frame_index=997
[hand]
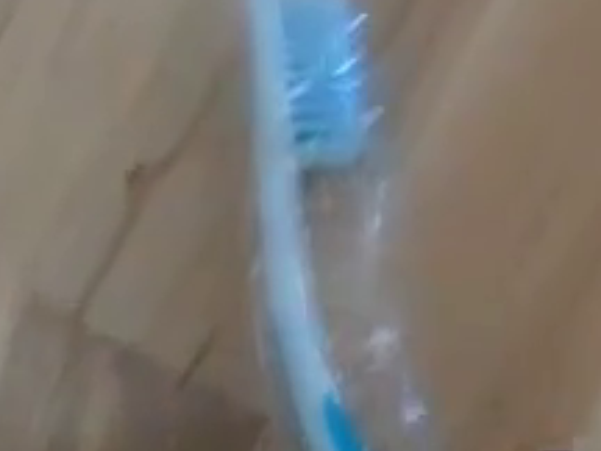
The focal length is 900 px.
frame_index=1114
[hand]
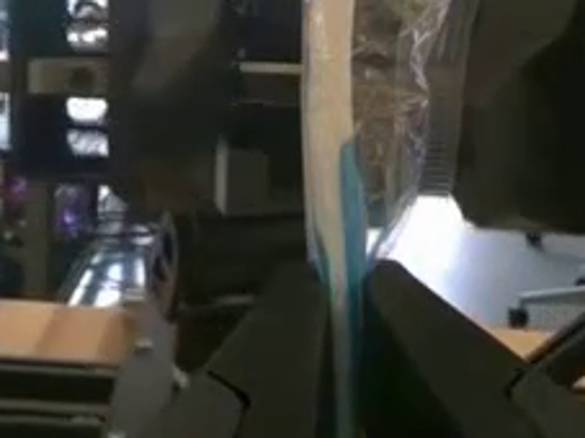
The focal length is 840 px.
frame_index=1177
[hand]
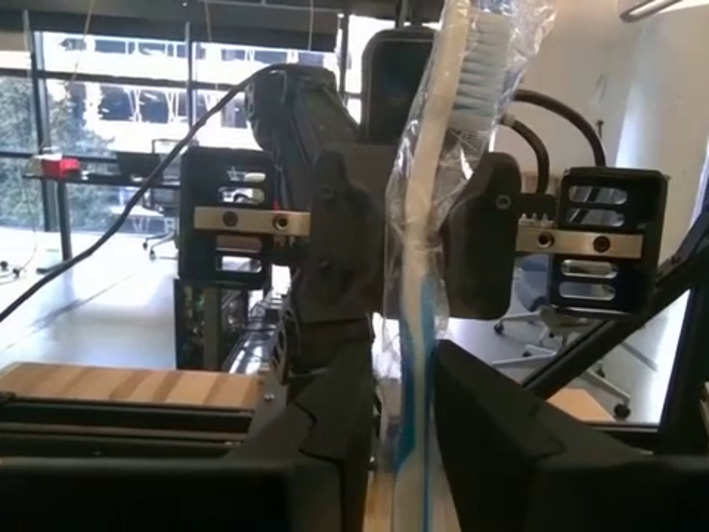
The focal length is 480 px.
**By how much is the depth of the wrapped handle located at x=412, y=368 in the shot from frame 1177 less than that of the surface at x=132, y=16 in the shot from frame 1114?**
3.8 in.

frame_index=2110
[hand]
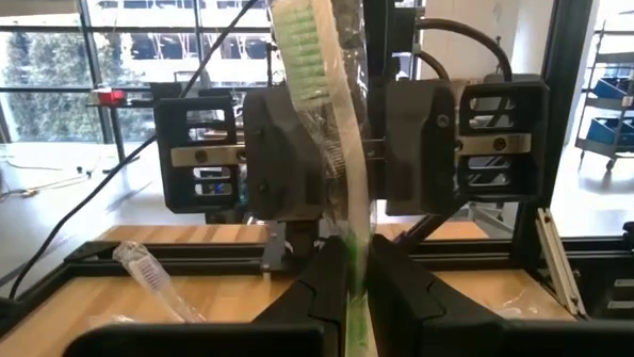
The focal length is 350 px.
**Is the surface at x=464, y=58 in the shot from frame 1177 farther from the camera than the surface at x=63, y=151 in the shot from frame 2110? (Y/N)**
N.

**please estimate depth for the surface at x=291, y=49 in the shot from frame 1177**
148.9 in.

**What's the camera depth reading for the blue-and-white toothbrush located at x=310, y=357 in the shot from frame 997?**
5.3 in.

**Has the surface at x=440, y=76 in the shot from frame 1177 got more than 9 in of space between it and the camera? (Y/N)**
N.

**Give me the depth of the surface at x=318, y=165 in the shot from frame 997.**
5.7 in.

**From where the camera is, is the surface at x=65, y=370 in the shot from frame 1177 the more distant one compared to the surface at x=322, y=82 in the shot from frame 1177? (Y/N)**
Y.

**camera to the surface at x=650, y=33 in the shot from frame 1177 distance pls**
141.4 in.

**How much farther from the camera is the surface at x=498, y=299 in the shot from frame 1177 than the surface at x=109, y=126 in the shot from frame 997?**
0.9 in.

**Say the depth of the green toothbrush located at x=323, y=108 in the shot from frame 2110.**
4.0 in.

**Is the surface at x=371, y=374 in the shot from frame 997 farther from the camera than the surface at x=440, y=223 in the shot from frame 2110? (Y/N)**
N.

